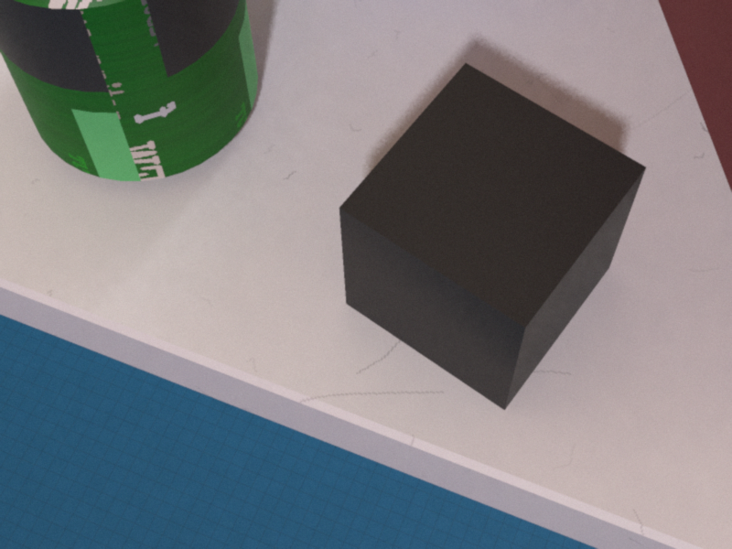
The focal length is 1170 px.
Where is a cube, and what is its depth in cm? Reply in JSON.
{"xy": [485, 231], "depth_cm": 28.5}
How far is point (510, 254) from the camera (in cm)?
28.2
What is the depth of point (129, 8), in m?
0.28
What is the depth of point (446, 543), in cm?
125.8
